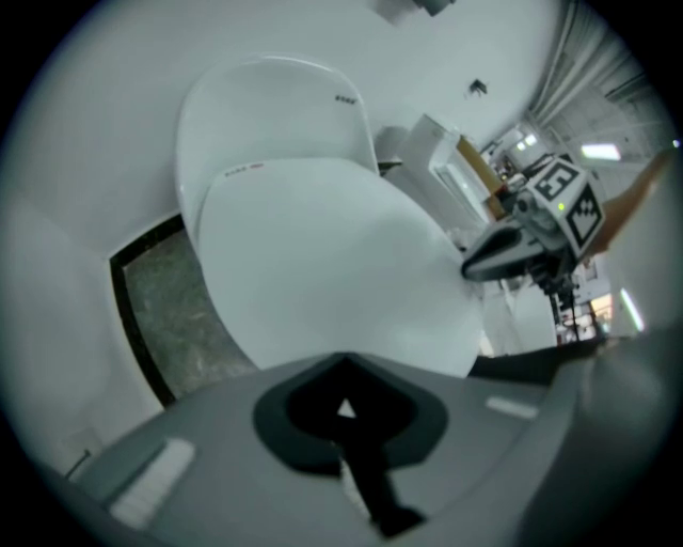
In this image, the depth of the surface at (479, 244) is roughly 182 mm.
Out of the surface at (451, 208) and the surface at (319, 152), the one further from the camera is the surface at (451, 208).
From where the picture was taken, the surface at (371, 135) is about 758 mm away.
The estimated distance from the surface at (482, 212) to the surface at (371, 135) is 802 mm.
